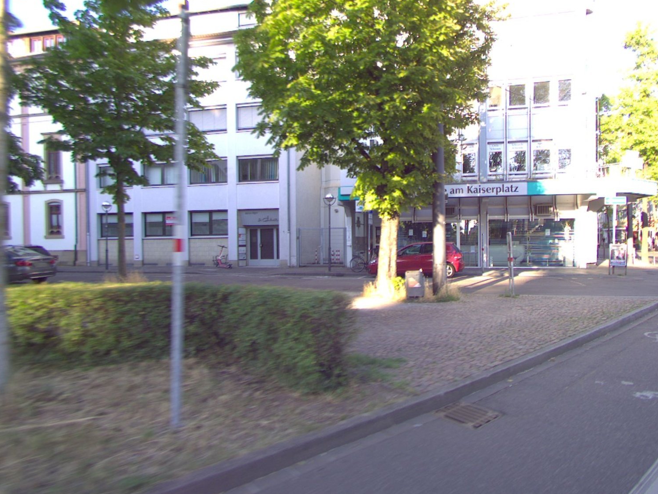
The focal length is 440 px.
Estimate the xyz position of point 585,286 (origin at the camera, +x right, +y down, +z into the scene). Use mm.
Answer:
(7791, 1167, 12752)

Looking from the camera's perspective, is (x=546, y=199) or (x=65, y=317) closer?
(x=65, y=317)

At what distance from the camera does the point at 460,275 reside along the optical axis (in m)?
18.0

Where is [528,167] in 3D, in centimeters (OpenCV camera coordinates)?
(1010, -385, 2143)

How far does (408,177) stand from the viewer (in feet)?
33.6

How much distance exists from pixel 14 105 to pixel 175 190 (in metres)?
23.8

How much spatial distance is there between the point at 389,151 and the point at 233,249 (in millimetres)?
17083

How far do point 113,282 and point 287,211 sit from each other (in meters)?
11.9

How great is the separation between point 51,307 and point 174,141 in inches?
409

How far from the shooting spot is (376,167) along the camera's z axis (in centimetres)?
1171

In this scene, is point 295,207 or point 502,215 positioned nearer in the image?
point 502,215

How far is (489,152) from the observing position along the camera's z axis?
25.2 meters

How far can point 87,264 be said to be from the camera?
28304mm

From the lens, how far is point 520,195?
2163 centimetres

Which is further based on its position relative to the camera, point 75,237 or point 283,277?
point 75,237

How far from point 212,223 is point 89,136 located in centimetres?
1404

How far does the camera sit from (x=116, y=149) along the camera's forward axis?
12.3 m

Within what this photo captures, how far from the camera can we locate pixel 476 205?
2215cm

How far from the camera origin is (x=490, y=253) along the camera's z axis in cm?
2145

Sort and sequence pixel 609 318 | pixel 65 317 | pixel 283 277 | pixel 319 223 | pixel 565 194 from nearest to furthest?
pixel 65 317 < pixel 609 318 < pixel 283 277 < pixel 565 194 < pixel 319 223

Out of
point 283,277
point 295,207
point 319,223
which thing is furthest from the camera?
point 319,223

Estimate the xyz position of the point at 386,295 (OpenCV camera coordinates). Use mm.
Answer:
(1524, 1222, 11352)

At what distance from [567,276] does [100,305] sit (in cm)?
1611
